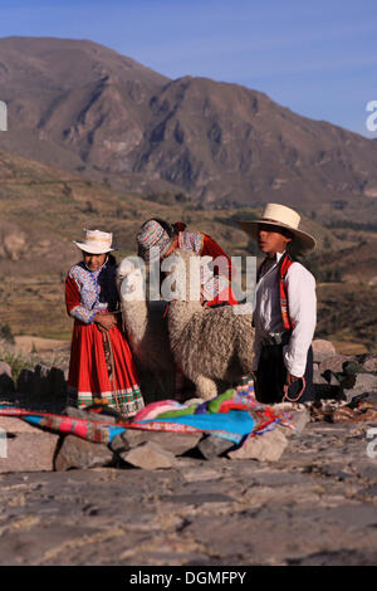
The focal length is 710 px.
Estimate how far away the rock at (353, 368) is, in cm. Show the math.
Endpoints: (342, 368), (363, 367)
Real size: about 23.3 cm
Size in the image = sqrt((363 - 342)^2 + (368 - 367)^2) = 21 px
Depth = focal length * real size / size in the image = 710 * 23.3 / 21 = 787.8 cm
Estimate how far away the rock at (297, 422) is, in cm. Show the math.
Endpoints: (297, 410), (297, 434)
Real size: about 17.8 cm
Size in the image = 434 - 410 = 24 px
Depth = focal length * real size / size in the image = 710 * 17.8 / 24 = 526.6 cm
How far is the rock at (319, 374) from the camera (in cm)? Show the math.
Endpoints: (318, 362), (320, 384)
Real size: about 24.7 cm
Size in the image = sqrt((320 - 318)^2 + (384 - 362)^2) = 22 px
Depth = focal length * real size / size in the image = 710 * 24.7 / 22 = 797.1 cm
